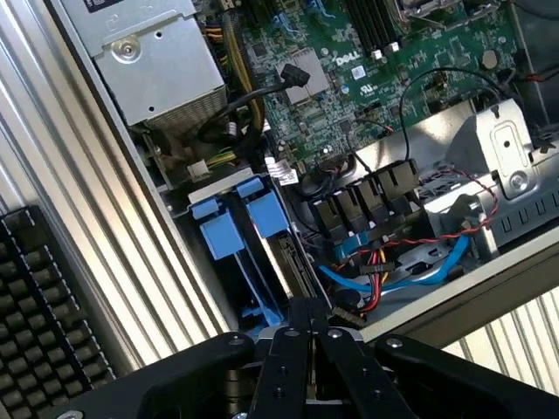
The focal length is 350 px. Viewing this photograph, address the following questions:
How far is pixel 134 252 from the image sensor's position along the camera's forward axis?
1.253 feet

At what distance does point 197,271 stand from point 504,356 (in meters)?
0.45

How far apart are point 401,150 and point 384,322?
0.738 feet

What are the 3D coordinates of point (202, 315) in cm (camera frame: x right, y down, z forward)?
(-9.0, 11.9, 40.0)

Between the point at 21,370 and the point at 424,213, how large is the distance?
16.62 inches

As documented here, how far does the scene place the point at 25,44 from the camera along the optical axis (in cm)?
34.2

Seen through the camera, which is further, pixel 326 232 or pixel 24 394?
pixel 24 394

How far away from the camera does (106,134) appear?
0.36 m

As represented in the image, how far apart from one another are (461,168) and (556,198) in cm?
8.9

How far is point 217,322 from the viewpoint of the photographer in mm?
222

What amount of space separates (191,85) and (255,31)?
181mm

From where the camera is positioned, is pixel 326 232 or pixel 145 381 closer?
pixel 145 381

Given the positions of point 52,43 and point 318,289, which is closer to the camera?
point 318,289

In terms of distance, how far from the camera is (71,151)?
359 millimetres

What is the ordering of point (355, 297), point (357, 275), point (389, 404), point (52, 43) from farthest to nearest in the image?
point (52, 43) → point (357, 275) → point (355, 297) → point (389, 404)

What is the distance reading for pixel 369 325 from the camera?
23.6 cm

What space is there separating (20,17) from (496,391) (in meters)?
0.47

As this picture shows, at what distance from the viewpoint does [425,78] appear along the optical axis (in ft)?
1.24

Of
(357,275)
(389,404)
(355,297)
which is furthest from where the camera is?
(357,275)

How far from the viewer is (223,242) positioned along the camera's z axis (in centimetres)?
23.0

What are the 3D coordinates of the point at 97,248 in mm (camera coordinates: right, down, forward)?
(-200, 39, 376)

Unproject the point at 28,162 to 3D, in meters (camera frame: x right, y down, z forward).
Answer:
(-0.262, -0.053, 0.356)

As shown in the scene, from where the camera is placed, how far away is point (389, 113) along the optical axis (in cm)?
37.8
